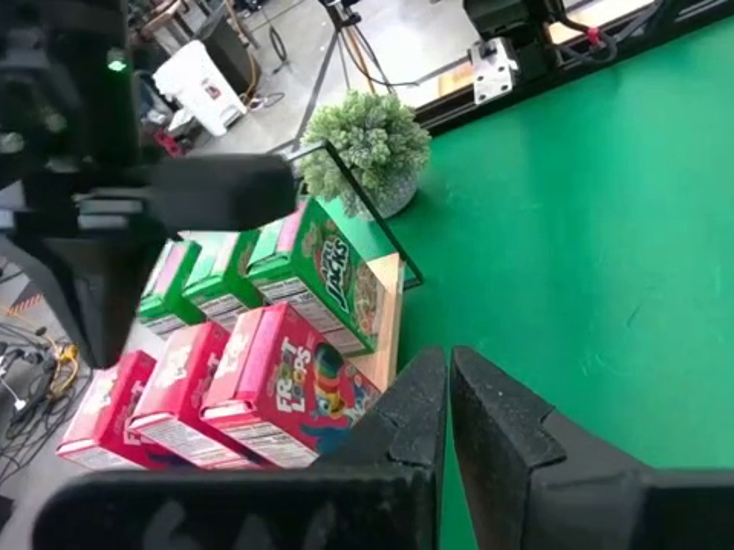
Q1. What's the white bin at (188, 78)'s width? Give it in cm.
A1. around 35.5 centimetres

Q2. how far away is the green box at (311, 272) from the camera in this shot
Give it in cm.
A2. around 35.3 centimetres

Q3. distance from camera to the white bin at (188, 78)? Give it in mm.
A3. around 3504 millimetres

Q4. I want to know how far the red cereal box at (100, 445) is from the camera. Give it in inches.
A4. around 12.1 inches

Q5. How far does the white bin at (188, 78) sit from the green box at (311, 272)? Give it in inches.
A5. around 147.7 inches

